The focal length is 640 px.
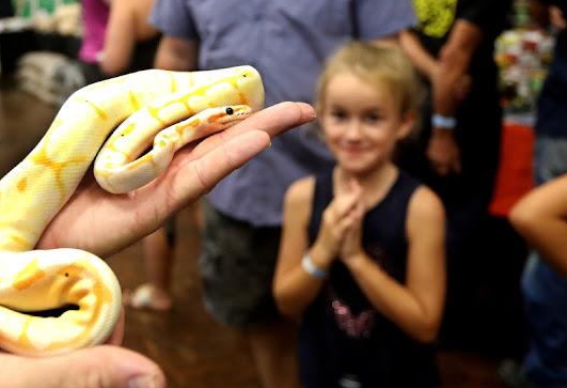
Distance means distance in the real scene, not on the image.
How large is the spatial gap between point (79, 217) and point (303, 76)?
0.93 metres

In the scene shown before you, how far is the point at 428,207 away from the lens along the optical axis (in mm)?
1505

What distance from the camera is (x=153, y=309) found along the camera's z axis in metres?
3.10

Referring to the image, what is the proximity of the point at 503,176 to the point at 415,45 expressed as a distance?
0.83 m

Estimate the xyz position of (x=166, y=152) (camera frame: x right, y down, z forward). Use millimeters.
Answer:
(-172, -61, 925)

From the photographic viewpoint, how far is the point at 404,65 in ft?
5.33

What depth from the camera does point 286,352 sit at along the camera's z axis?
1.98m

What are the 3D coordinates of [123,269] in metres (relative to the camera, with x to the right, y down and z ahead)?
(-0.90, 0.43, 3.55)

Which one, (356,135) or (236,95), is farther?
(356,135)

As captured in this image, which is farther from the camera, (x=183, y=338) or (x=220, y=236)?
(x=183, y=338)

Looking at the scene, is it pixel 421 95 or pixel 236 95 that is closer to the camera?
pixel 236 95

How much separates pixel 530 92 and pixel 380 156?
2.19 m

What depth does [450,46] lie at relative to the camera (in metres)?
2.43

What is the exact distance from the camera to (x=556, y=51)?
235 centimetres

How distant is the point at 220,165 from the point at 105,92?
0.26 m

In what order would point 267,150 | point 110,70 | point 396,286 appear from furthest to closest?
1. point 110,70
2. point 267,150
3. point 396,286

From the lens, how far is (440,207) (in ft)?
4.98

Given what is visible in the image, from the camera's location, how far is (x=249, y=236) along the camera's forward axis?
185 cm

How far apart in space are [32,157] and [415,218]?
0.90m

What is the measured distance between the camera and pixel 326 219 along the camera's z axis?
56.0 inches

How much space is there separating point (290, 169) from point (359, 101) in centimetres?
34

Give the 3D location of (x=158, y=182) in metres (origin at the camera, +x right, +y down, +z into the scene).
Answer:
(-0.18, -0.02, 0.92)

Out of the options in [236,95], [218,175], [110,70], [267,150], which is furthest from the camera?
[110,70]
